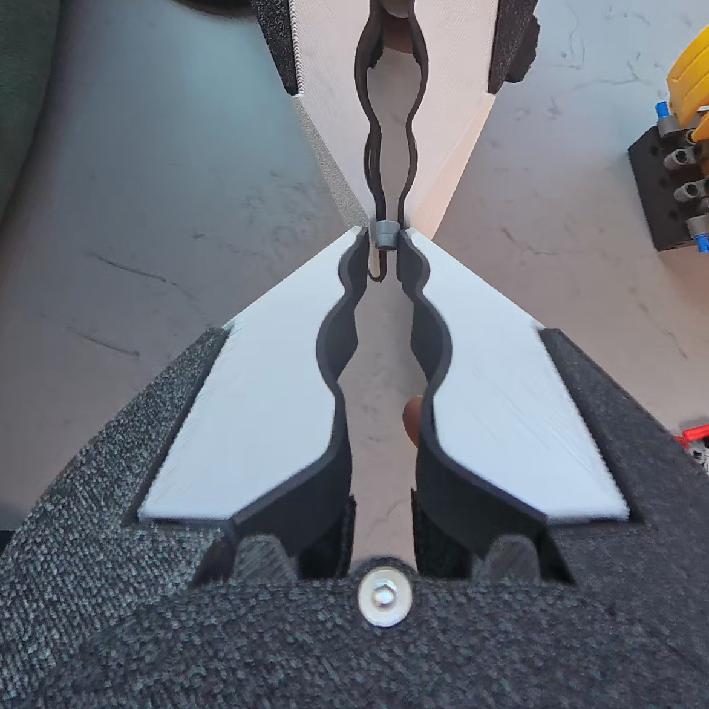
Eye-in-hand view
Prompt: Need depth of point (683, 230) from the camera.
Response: 20.3 centimeters

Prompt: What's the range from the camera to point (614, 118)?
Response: 23.1 centimeters

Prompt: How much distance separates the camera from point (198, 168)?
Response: 24.5 centimeters

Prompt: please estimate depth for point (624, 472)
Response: 6.9 centimeters

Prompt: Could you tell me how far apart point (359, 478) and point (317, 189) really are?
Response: 14.1 centimeters

